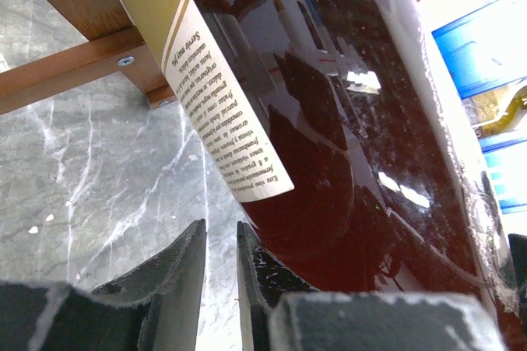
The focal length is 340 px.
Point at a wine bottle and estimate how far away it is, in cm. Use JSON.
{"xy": [317, 95], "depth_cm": 7.9}
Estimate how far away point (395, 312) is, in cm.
3.3
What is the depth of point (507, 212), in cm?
29.1
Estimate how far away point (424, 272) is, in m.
0.09
